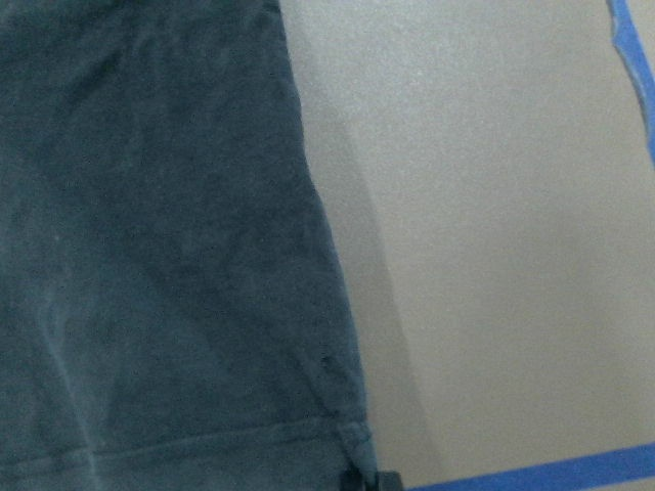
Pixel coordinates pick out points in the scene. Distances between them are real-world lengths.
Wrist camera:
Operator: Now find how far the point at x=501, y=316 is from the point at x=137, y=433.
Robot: 12.9 cm.
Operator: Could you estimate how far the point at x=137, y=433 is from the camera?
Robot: 16.0 cm.
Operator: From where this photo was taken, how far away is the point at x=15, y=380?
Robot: 17.4 cm.
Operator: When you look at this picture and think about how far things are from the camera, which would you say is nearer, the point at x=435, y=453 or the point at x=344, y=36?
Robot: The point at x=435, y=453.
